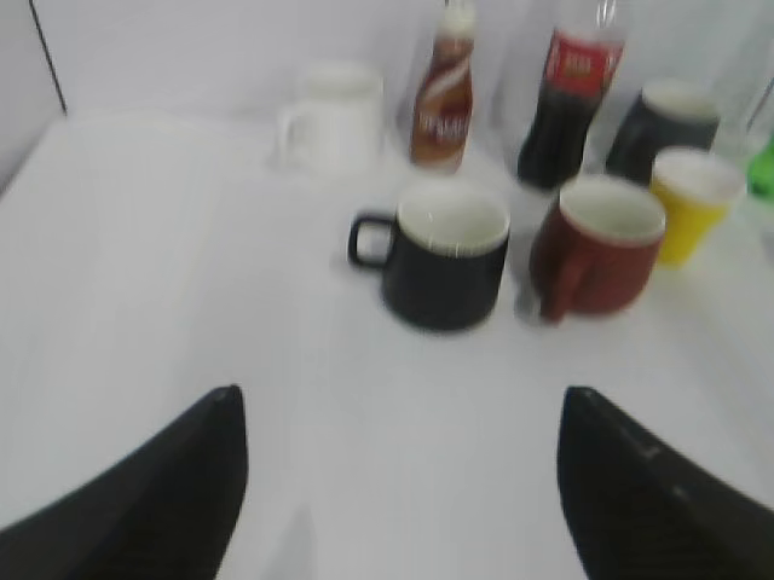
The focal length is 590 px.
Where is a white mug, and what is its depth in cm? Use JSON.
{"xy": [331, 129], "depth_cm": 54.2}
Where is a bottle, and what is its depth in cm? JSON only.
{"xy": [444, 97], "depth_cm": 55.2}
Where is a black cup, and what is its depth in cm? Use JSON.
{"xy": [670, 115], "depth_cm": 56.4}
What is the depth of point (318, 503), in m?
0.339
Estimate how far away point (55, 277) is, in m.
0.452
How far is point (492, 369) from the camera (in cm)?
42.1
